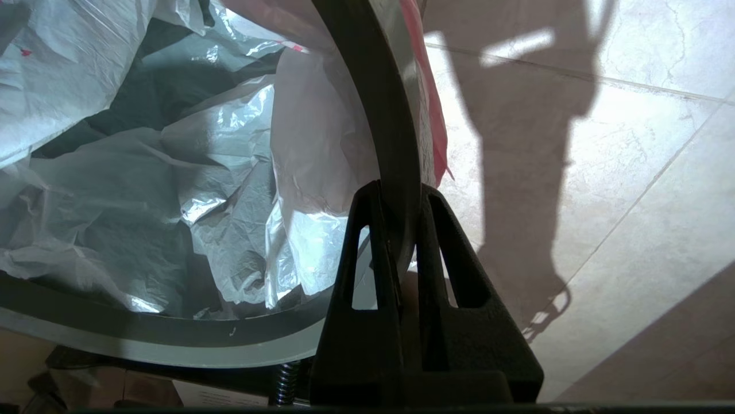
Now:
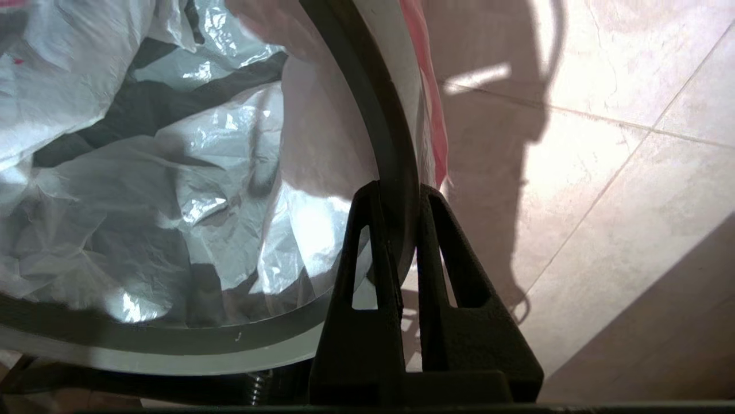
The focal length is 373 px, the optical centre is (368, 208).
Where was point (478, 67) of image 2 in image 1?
[518, 34]
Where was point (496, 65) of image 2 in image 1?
[539, 32]
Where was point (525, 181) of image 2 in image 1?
[570, 162]
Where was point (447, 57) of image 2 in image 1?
[484, 25]
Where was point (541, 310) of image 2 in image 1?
[583, 301]
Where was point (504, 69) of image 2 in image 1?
[548, 36]
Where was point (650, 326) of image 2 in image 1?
[709, 322]
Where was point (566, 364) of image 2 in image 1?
[609, 359]
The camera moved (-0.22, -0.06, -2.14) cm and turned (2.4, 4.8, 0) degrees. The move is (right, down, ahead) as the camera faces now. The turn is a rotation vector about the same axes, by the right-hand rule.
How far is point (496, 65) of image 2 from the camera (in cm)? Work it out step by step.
In image 1: (539, 32)
Lens distortion: small
Without the rotation = (539, 32) rotated by (-2.4, -4.8, 0) degrees = (500, 56)
Parallax in y = 56 - 65 = -9 px, too small to triangulate
Depth by eye: about 38.2 cm
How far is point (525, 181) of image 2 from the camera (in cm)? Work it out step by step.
In image 1: (570, 162)
Lens distortion: small
Without the rotation = (570, 162) rotated by (-2.4, -4.8, 0) degrees = (531, 179)
Parallax in x = 531 - 525 = 6 px, too small to triangulate
Depth by eye: about 47.0 cm
